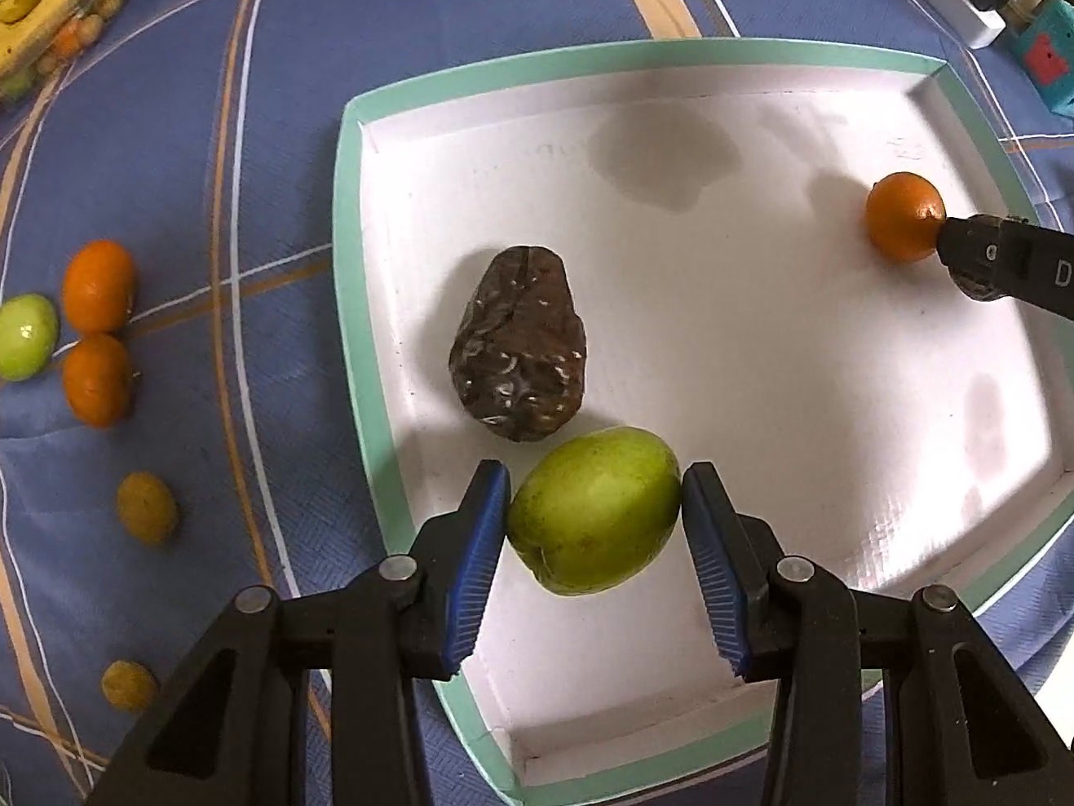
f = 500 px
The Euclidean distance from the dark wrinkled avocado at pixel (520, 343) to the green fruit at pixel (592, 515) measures 46 millimeters.
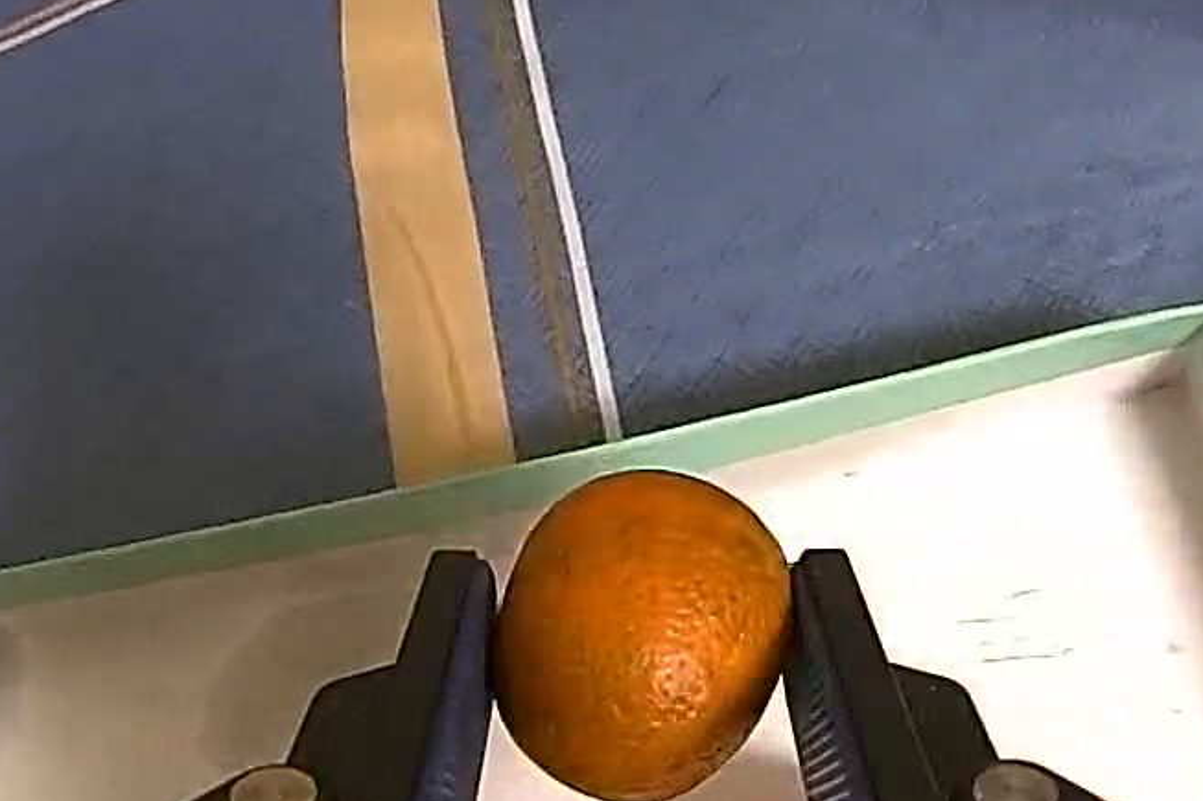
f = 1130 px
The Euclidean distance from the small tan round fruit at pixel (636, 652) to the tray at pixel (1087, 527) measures 121 millimeters.
